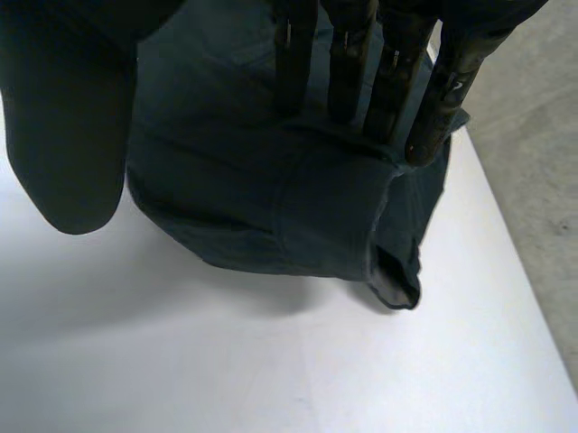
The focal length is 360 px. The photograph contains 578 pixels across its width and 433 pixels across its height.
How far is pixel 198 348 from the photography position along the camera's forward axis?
0.182 m

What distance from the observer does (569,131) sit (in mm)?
563

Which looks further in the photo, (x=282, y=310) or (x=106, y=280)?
(x=282, y=310)

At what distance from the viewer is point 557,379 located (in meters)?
0.513

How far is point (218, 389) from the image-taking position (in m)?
0.181

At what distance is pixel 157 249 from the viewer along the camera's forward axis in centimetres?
18.9

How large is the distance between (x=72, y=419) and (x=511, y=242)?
26.34 inches

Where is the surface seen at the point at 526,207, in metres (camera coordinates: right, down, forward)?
(0.411, -0.010, 0.604)

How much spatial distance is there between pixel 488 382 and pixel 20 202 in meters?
0.431

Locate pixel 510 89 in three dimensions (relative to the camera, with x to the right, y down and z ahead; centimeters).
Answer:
(40.0, -22.1, 62.7)

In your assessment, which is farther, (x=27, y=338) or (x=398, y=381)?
(x=398, y=381)

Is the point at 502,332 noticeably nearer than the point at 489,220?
Yes

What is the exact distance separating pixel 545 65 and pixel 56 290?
29.34 inches

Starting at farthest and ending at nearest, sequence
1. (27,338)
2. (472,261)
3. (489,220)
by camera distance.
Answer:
(489,220), (472,261), (27,338)

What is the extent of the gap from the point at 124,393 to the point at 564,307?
2.166 ft

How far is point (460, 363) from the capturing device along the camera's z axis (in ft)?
1.128

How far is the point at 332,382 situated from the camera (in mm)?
232

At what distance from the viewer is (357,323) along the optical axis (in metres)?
0.267

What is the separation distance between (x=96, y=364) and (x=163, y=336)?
0.032 meters

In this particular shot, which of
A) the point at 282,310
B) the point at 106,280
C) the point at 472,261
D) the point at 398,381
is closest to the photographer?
the point at 106,280

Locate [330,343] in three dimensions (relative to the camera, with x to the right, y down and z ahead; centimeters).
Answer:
(3.1, 8.9, 24.4)

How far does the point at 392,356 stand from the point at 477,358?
15.1cm

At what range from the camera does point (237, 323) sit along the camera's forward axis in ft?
0.663
